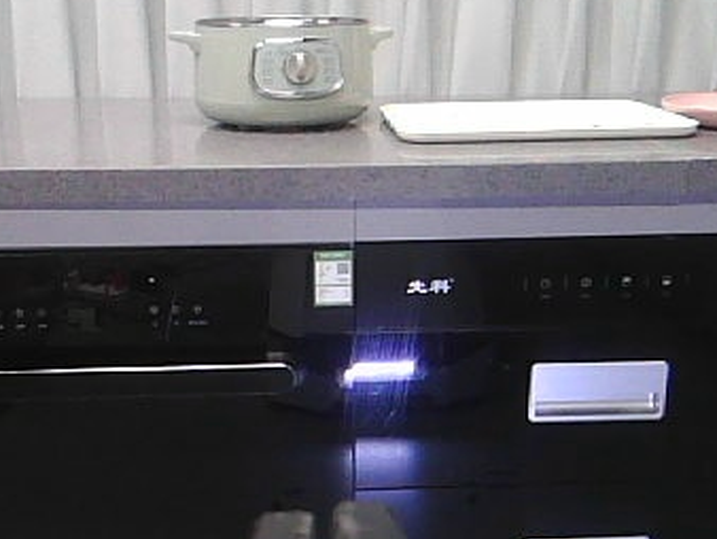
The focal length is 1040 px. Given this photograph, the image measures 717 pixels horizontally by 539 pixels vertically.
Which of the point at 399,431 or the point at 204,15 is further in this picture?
the point at 204,15

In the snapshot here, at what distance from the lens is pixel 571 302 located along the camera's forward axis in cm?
117.0

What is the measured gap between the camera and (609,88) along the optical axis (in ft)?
5.949

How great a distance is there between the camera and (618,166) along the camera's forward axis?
1.129 m

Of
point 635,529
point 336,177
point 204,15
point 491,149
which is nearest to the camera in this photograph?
point 336,177

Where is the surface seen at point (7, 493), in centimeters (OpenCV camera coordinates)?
(-39.6, 25.2, 116.4)

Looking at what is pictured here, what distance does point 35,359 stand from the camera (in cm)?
112.0

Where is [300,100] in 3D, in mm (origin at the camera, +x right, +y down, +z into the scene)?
(-72, -209, 1306)

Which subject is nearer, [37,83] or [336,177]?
[336,177]

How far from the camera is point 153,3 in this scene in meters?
1.715

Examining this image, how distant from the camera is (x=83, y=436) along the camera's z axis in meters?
1.151

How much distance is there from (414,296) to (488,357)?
11.6 cm

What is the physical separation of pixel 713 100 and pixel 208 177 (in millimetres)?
781

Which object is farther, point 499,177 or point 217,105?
point 217,105

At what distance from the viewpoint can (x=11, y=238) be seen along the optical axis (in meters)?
1.079

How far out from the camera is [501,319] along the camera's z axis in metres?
1.169

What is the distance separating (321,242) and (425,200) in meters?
0.118

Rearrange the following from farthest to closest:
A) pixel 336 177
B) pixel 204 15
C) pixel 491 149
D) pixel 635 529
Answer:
pixel 204 15, pixel 635 529, pixel 491 149, pixel 336 177

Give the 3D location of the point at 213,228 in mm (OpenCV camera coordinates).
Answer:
(-152, -44, 1097)

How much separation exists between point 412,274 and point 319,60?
327mm

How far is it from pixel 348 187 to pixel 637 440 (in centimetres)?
48.9

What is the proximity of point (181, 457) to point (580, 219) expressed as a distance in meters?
0.512

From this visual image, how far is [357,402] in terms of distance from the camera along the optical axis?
1175 mm
